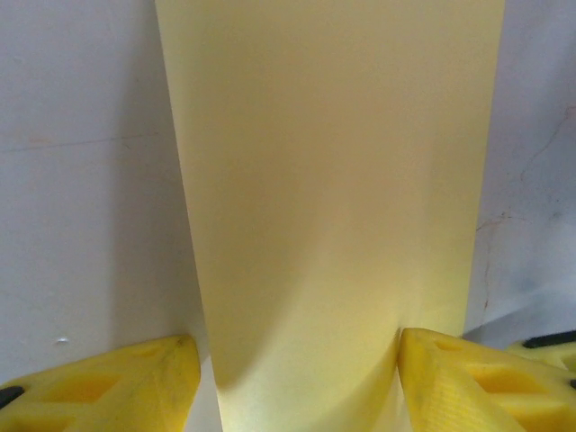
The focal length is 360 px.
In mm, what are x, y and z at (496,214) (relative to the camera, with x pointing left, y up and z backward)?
(-74, 0, -125)

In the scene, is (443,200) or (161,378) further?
(443,200)

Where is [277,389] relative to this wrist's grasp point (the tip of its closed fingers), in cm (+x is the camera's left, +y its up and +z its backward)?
(0.5, -1.8, -1.3)

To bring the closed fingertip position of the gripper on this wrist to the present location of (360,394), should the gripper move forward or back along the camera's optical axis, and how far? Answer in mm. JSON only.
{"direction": "forward", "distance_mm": 28}

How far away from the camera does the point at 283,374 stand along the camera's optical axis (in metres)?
0.106

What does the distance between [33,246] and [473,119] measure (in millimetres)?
120

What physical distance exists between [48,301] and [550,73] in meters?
0.158

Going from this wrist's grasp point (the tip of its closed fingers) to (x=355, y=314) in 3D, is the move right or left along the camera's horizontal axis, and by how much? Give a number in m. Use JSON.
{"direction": "right", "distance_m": 0.020}

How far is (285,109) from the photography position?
3.29 inches

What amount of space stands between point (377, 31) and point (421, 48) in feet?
0.049

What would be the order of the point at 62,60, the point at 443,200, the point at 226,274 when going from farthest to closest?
the point at 443,200 → the point at 226,274 → the point at 62,60

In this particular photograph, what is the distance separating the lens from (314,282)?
102 millimetres

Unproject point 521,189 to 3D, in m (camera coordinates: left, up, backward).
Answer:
(-0.084, 0.009, -0.126)

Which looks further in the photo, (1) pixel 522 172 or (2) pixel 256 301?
(1) pixel 522 172

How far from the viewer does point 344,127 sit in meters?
0.091

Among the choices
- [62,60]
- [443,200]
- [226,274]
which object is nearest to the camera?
[62,60]

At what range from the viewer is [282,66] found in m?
0.080

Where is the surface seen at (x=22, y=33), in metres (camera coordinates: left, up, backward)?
(0.047, 0.032, -0.061)

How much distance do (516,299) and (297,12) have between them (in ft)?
0.456

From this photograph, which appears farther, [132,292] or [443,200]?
[443,200]

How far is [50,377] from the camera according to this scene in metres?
0.068

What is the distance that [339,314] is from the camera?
109 millimetres

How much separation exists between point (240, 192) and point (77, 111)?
0.121ft

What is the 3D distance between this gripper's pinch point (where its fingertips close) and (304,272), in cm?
2.0

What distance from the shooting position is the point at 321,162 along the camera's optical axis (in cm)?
9.1

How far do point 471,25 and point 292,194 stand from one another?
7.0cm

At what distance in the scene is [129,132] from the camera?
7.2 centimetres
